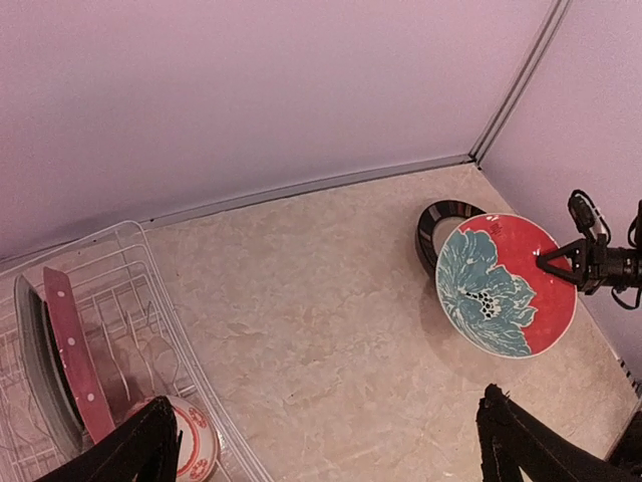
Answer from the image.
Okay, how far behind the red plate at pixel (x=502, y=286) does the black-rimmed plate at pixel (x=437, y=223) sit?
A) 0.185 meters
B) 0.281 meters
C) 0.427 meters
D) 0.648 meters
A)
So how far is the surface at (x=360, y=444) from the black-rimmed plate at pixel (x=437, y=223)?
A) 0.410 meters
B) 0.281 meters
A)
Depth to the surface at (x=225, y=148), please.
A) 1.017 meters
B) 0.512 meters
B)
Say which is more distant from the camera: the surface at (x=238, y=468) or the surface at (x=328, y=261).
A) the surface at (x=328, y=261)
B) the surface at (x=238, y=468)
A)
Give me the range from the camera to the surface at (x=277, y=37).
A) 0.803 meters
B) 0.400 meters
B)
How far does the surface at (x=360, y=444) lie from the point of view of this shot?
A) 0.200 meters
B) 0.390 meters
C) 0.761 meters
B)
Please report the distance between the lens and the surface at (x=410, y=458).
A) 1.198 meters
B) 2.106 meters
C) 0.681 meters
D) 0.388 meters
D)
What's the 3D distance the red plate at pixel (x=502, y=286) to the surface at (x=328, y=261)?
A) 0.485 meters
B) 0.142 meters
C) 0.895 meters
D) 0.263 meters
D)
